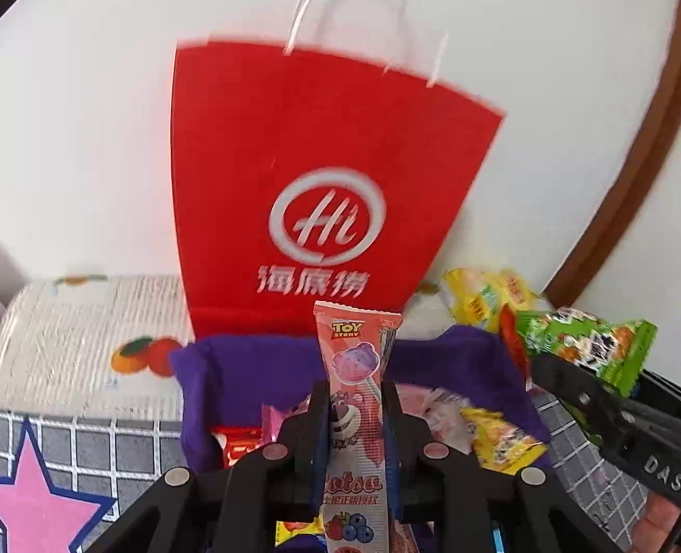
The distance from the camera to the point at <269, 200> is 21cm.
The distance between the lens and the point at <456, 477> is 6cm.
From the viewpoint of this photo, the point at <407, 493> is 6cm away.
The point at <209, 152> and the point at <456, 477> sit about 20cm from each other.
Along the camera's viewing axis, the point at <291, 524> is 15cm out.
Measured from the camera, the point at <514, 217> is 45cm away.
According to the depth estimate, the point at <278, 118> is 17cm from the camera.
